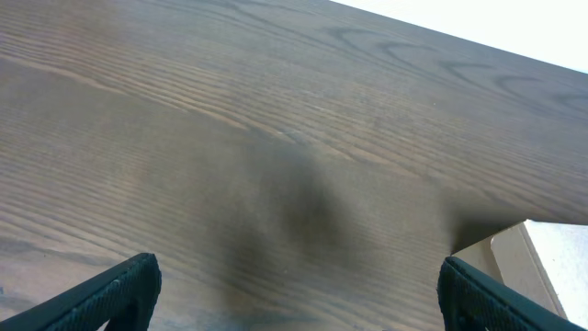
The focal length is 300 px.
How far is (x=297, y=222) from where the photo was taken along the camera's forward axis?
1.014ft

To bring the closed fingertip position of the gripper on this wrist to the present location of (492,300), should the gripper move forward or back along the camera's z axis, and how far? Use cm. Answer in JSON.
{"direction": "back", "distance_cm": 2.6}

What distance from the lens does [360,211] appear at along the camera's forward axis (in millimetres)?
327

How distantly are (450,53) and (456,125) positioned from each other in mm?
173

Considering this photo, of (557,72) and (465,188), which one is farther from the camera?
(557,72)

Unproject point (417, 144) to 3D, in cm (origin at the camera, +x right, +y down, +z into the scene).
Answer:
(15.9, -2.8, 39.2)

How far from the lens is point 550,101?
487 millimetres

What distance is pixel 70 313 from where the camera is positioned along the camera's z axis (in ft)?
0.198

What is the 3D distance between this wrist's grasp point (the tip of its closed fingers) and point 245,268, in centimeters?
19.8

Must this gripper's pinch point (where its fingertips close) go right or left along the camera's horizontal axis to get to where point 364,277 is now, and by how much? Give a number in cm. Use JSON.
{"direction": "right", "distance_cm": 6.7}

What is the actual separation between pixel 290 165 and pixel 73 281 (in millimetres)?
229

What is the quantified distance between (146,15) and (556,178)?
63.5 centimetres

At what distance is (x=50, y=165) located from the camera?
11.90 inches

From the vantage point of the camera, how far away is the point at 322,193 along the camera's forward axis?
33.2 cm

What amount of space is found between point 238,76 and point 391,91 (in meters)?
0.224

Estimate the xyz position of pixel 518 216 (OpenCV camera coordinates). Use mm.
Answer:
(267, 60, 355)

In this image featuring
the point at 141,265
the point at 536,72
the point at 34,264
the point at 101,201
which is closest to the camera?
the point at 141,265

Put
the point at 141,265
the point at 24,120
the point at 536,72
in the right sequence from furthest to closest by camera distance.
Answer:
1. the point at 536,72
2. the point at 24,120
3. the point at 141,265

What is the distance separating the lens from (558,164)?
0.411m

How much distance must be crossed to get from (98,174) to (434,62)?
0.507 metres

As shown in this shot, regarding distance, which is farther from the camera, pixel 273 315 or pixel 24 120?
pixel 24 120

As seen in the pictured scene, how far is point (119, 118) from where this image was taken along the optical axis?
0.346 meters

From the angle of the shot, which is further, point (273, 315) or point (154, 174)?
point (154, 174)

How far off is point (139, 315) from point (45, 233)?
258mm

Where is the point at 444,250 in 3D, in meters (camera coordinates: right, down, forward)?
(0.158, 0.090, 0.317)

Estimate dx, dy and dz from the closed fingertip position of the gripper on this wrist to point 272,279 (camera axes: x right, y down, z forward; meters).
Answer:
(-0.021, 0.072, 0.180)

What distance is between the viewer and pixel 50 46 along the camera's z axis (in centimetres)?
39.2
